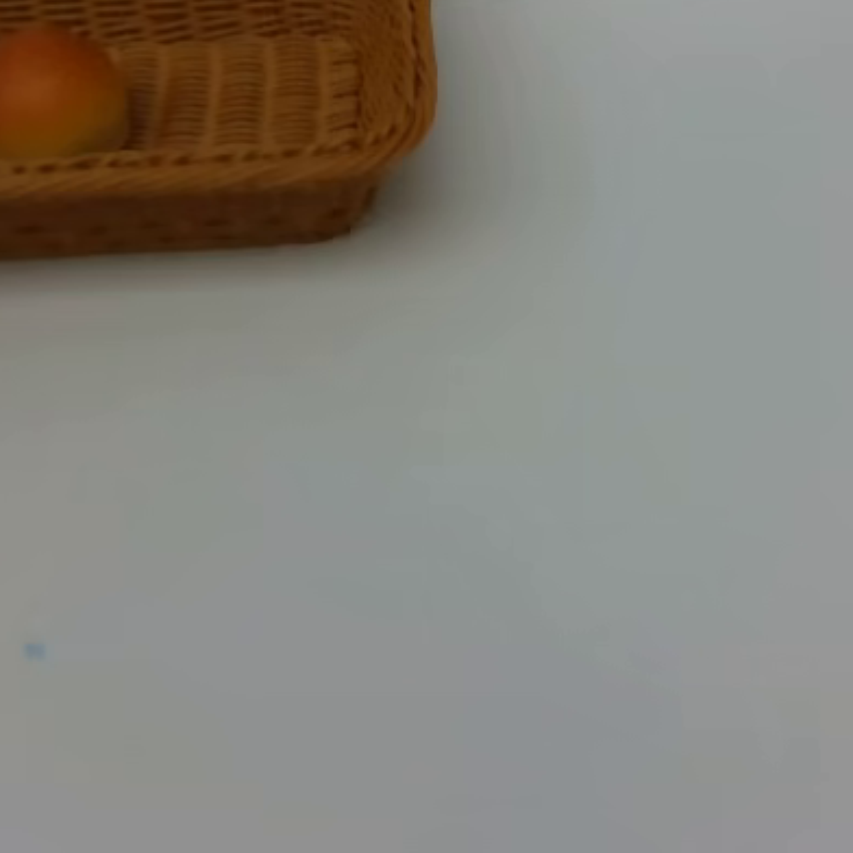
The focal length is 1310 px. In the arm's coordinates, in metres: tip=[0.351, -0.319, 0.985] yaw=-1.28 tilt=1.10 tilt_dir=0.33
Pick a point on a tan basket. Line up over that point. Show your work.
Tan basket: at (144, 209)
Spot straight below the gripper: below the picture
Error right in the picture ≈ -0.121 m
Error up in the picture ≈ 0.315 m
Picture right, in the arm's axes = (cos(yaw), sin(yaw)) = (cos(-1.28), sin(-1.28)) = (0.287, -0.958)
Picture up, in the arm's axes = (-sin(yaw), cos(yaw)) = (0.958, 0.287)
Move = error right × picture right + error up × picture up = -0.121 × (0.287, -0.958) + 0.315 × (0.958, 0.287) = (0.267, 0.206) m
Target = tip + move = (0.351, -0.319) + (0.267, 0.206) = (0.618, -0.113) m
Length of the move = √(0.267² + 0.206²) = 0.337 m
Lined up to begin with (within 0.02 m)? 0.337 ≥ 0.02, so no
